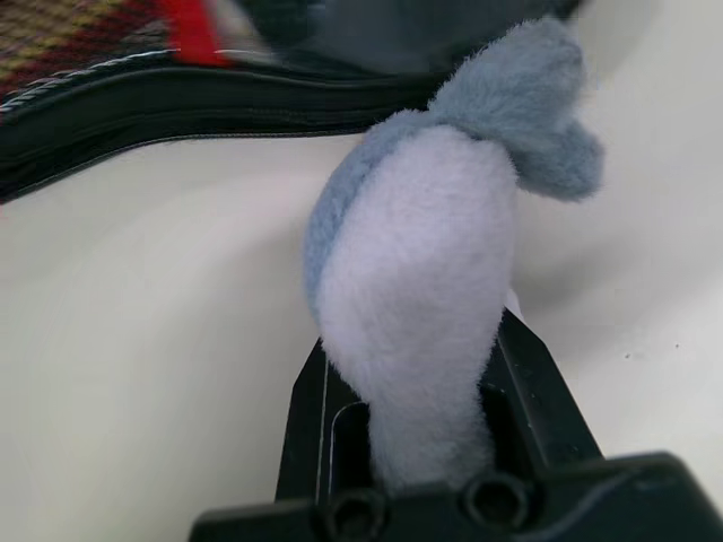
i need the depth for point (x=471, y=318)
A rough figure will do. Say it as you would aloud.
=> Six centimetres
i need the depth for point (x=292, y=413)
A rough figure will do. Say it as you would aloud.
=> Seven centimetres
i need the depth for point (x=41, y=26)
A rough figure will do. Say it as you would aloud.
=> Twelve centimetres
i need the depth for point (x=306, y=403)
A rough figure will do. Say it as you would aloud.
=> Seven centimetres
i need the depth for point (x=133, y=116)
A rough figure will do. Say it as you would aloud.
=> Thirteen centimetres
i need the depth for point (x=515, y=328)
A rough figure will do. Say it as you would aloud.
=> Seven centimetres
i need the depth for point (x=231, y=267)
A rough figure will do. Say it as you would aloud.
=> Thirteen centimetres
